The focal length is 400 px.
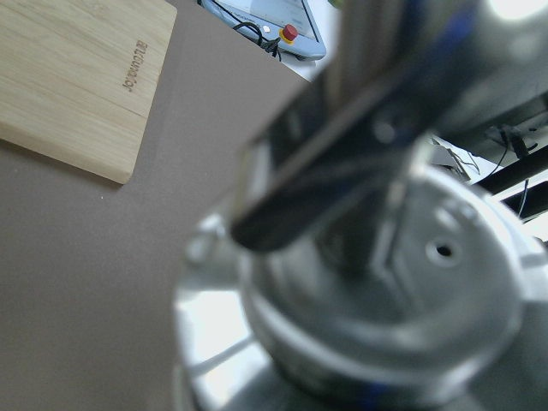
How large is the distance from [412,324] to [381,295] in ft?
0.04

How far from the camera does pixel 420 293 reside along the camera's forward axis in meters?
0.14

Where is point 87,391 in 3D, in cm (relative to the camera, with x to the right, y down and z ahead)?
(-11.8, 11.8, 24.8)

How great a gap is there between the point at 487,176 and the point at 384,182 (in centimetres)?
83.8

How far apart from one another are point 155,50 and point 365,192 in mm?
348

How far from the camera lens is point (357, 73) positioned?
9.9cm

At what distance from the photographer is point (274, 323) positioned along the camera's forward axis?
13.1cm

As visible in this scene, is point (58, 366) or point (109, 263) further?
point (109, 263)

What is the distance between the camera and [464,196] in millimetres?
161

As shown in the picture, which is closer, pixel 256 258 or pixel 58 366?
pixel 256 258

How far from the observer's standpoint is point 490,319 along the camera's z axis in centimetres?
13.1

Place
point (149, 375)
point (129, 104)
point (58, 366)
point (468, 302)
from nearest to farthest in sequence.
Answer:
point (468, 302)
point (58, 366)
point (149, 375)
point (129, 104)

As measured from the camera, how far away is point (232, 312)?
0.14 m

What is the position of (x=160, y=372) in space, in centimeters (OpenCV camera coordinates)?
(-8.1, 11.9, 28.0)

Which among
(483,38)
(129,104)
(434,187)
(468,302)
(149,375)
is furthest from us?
(129,104)

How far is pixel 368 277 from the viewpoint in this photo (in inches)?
5.51

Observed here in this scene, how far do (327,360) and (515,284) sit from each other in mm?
73

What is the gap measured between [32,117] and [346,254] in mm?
263

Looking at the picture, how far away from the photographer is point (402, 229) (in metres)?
0.14

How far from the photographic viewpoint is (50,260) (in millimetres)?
267

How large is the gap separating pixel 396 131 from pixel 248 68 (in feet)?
1.45

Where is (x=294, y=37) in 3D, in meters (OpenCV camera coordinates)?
(0.038, -0.316, 0.749)

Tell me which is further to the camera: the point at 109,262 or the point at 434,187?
the point at 109,262
